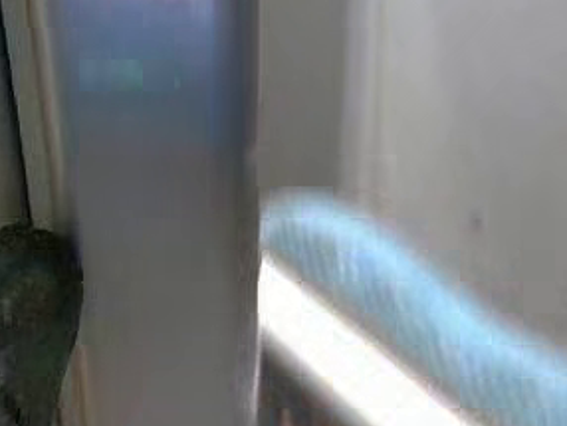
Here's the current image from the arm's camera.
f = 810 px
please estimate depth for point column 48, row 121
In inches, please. About 3.7in.
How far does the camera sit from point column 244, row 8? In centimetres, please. About 10.0cm.
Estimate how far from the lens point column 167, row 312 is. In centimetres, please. About 11.1cm.
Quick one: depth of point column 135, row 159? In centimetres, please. About 9.8cm.
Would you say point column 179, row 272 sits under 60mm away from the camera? No.
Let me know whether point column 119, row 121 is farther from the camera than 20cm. No.
